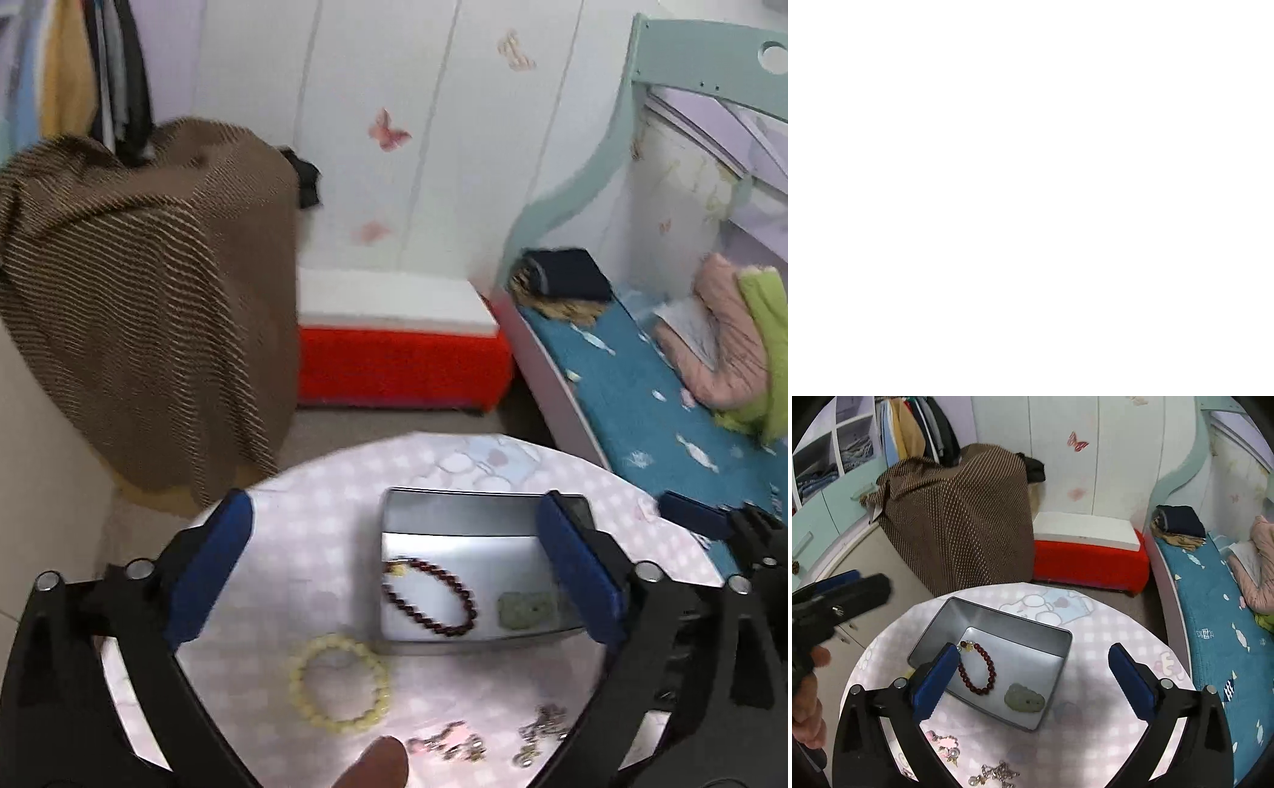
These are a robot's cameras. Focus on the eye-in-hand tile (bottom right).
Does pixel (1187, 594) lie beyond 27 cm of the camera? Yes.
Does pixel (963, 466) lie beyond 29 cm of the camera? Yes.
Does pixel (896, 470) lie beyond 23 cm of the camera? Yes.
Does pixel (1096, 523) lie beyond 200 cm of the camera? No.
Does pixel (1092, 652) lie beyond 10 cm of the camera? Yes.
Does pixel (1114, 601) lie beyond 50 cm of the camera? Yes.
